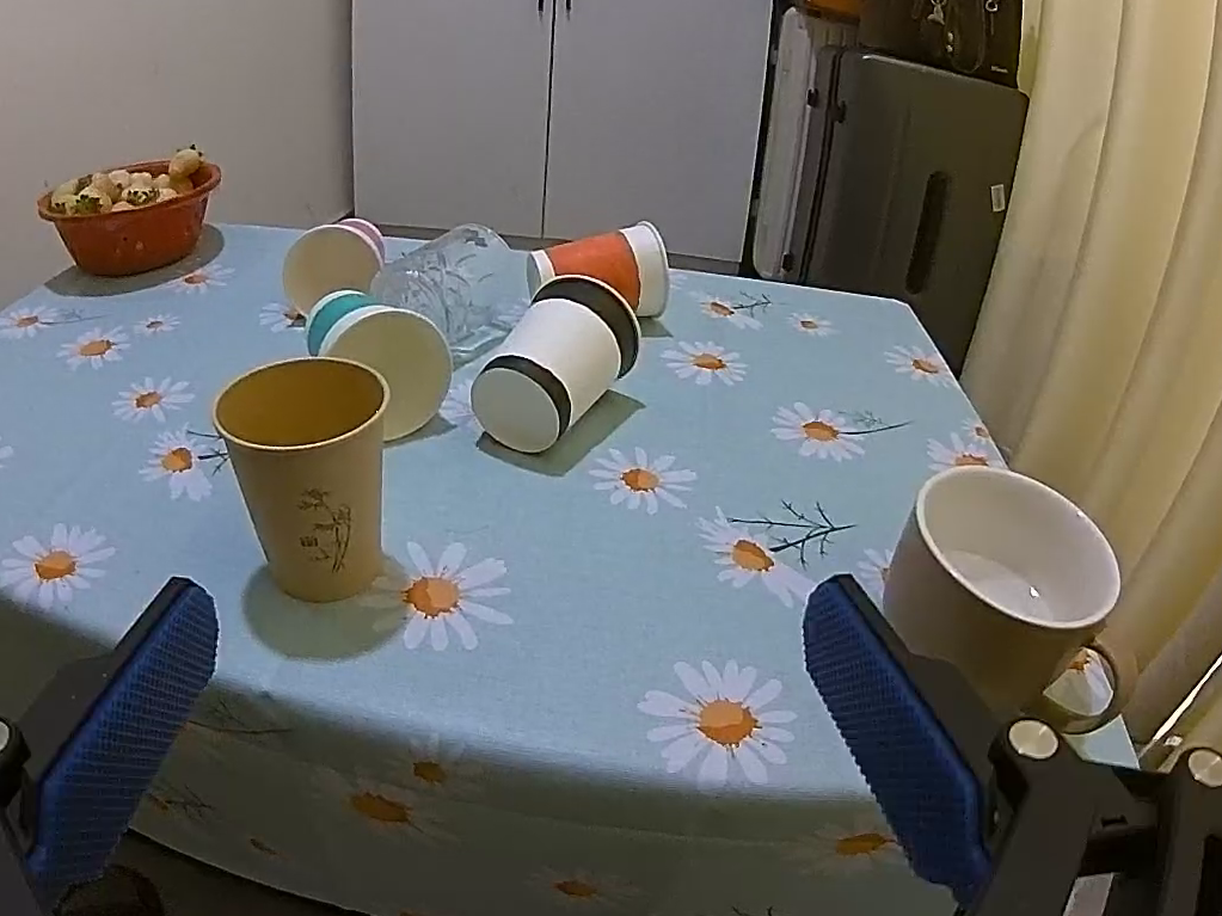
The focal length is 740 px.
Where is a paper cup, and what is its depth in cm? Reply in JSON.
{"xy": [331, 538], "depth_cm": 27.9}
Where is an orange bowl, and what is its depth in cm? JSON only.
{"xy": [152, 235], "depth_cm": 59.1}
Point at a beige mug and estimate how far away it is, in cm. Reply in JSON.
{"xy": [1001, 581], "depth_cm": 27.8}
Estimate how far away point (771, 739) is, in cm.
24.0
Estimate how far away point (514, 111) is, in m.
1.693
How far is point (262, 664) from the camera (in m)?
0.265
